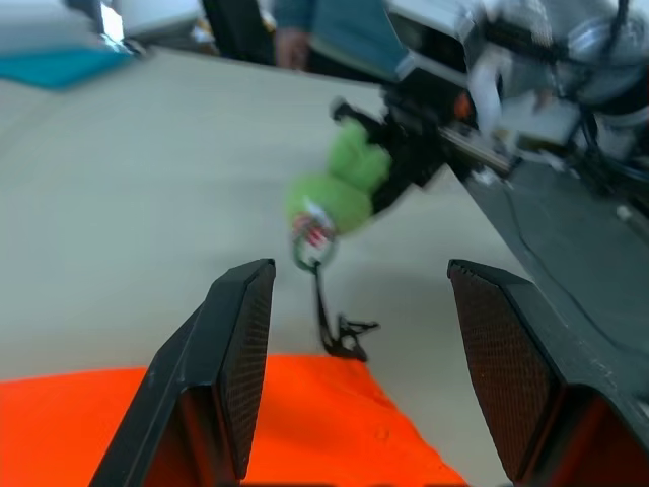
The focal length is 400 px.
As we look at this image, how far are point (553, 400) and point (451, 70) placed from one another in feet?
0.634

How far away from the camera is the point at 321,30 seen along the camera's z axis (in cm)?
87.2

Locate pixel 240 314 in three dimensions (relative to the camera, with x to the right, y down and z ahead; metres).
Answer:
(-0.015, 0.013, 0.072)

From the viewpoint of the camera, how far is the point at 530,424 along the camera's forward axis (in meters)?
0.065

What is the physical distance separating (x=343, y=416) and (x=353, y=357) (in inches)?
1.32

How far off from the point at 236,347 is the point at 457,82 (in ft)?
0.650

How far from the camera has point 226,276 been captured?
0.085 m

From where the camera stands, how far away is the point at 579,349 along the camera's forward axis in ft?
0.205

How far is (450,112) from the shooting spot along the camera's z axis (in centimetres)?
21.2

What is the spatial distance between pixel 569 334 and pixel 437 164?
170mm

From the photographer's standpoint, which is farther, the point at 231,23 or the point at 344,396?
the point at 231,23

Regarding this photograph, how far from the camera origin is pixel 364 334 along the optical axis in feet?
0.730

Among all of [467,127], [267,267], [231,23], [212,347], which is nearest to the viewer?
[212,347]

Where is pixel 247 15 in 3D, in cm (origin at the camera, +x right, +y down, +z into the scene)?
(-17.4, -51.7, 90.1)

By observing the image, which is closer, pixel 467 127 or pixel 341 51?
pixel 467 127

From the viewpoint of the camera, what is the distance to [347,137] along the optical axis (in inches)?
7.76

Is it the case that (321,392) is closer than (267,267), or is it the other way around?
(267,267)

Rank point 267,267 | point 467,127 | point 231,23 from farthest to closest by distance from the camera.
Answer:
1. point 231,23
2. point 467,127
3. point 267,267

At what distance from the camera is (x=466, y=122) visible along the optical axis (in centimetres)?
22.1

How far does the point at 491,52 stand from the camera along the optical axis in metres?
0.206

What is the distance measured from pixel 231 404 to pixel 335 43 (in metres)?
0.931

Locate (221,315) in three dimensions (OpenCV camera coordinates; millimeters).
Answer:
(-18, 12, 71)
